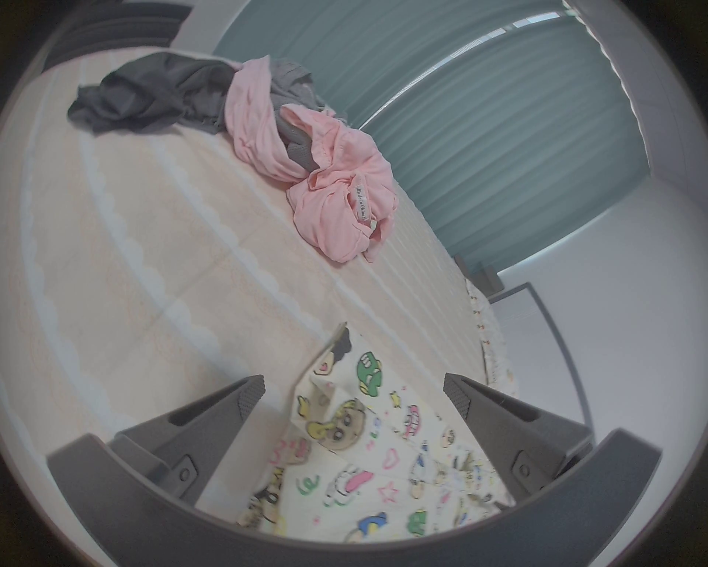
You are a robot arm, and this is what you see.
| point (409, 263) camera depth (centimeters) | 49 |
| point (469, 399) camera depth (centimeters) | 7 |
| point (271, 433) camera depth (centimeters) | 11 |
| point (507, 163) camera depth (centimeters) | 97 |
